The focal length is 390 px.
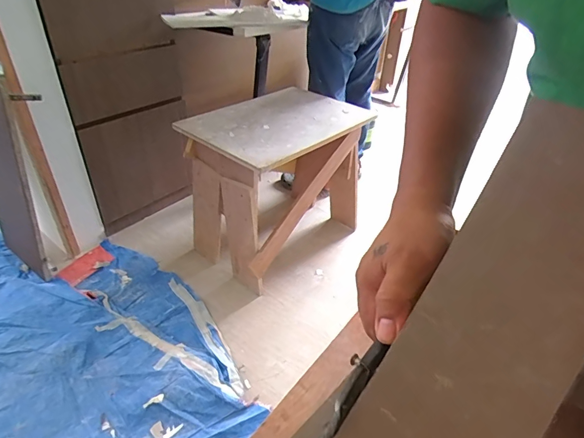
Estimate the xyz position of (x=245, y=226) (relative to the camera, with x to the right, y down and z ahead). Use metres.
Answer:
(-0.150, 0.025, 1.276)

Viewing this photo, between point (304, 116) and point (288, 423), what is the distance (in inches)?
46.46

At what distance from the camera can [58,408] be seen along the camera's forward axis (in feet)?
3.473

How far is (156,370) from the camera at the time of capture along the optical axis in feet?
3.702

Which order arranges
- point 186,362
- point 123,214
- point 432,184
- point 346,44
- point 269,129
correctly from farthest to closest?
1. point 123,214
2. point 346,44
3. point 269,129
4. point 186,362
5. point 432,184

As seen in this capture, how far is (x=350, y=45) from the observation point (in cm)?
141.4

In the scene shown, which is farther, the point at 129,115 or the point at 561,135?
the point at 129,115

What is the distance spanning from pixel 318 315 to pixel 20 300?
99.1 centimetres

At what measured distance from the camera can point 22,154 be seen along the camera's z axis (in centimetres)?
123.5

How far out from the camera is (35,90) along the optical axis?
45.02 inches

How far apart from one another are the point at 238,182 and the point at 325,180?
348 mm

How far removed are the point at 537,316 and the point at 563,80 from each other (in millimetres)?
148

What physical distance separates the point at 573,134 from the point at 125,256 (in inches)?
62.07

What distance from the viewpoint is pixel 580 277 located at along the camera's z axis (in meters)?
0.227

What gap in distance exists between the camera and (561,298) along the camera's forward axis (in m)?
0.231

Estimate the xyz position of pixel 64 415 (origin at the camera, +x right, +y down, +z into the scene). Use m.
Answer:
(-0.605, 0.522, 1.045)

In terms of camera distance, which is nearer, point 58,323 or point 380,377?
point 380,377

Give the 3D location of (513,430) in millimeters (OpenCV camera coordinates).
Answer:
(127, 121, 225)

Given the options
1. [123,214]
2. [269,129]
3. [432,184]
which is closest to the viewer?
[432,184]

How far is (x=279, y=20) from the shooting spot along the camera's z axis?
1450 mm

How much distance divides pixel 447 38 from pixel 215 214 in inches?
42.97

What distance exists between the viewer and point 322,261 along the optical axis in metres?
1.562
